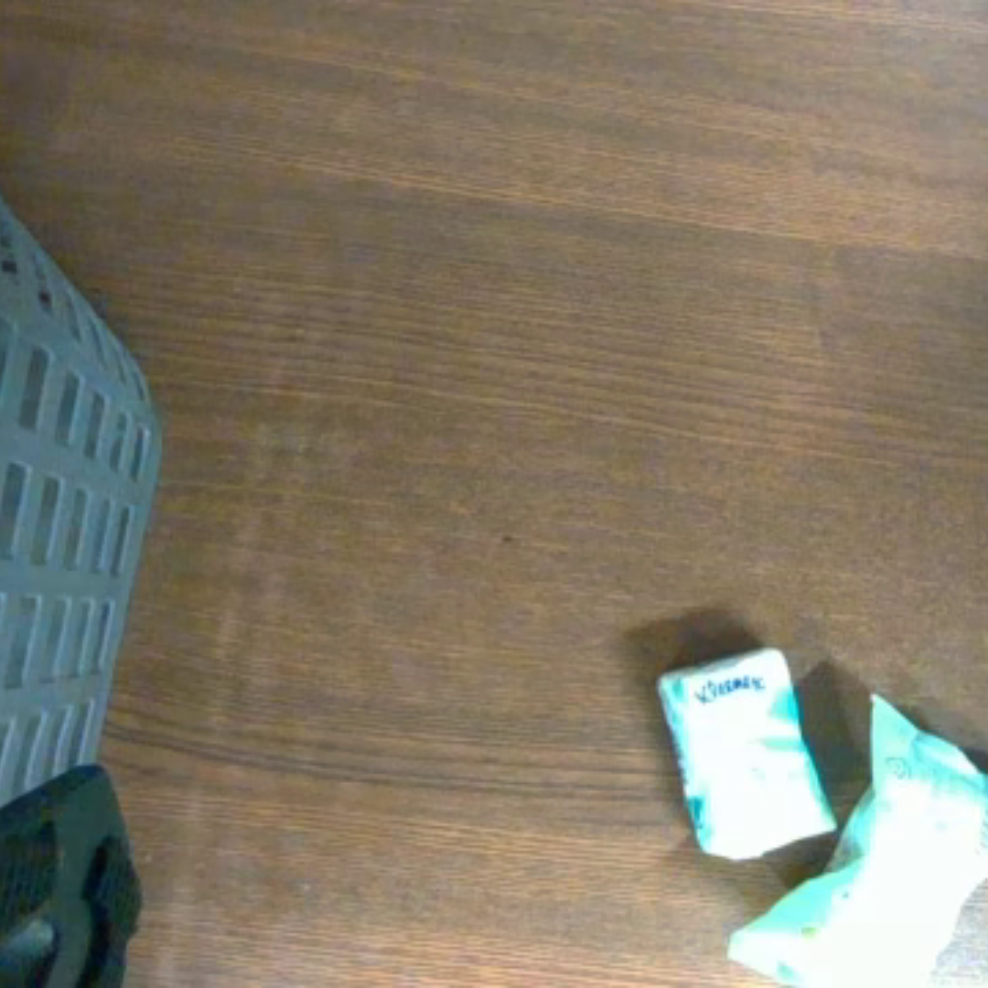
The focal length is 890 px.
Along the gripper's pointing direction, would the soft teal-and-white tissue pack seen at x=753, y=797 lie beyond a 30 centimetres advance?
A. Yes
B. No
B

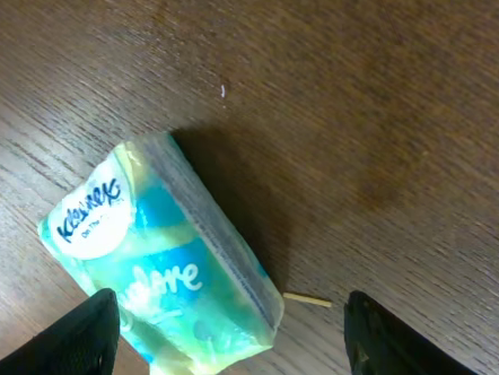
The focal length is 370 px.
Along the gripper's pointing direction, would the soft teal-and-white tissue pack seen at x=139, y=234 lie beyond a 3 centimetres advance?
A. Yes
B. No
B

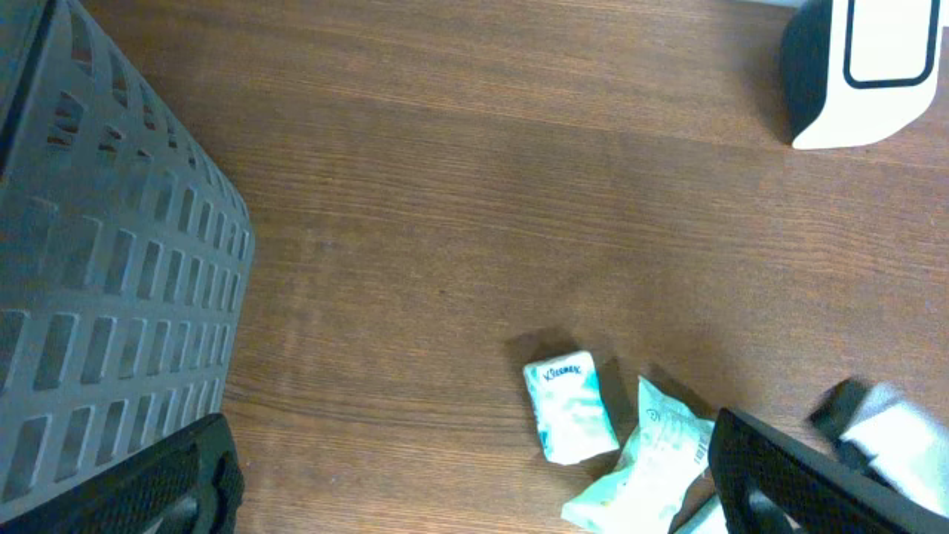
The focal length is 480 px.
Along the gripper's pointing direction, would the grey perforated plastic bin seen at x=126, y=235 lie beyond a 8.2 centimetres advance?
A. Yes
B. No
A

